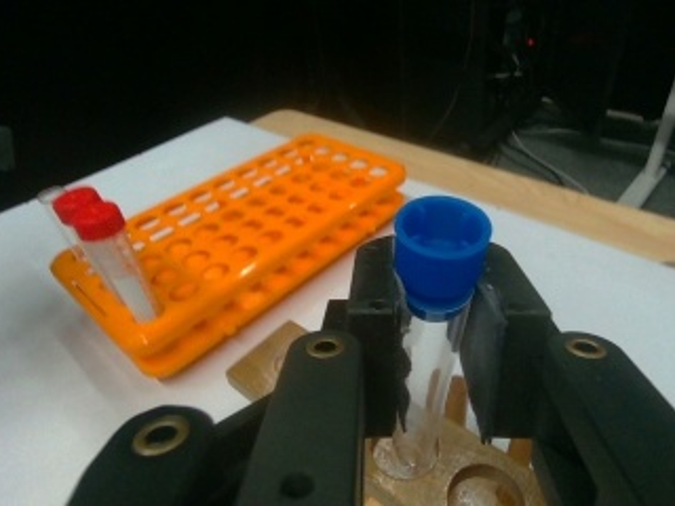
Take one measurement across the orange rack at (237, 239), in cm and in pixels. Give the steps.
Physical size ≈ 23.6 cm
Opposite edges: (97, 322), (403, 172)
Size in pixels = √((403 − 97)² + (322 − 172)²) = 341 px
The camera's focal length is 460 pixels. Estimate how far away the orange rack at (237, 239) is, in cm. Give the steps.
Depth = focal length × physical size ÷ size in pixels = 460 × 23.6 ÷ 341 = 31.8 cm
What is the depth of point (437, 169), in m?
0.508
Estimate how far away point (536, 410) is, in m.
0.077
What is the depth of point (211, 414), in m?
0.262
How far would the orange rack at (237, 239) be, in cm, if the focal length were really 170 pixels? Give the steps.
Depth = focal length × physical size ÷ size in pixels = 170 × 23.6 ÷ 341 = 11.8 cm
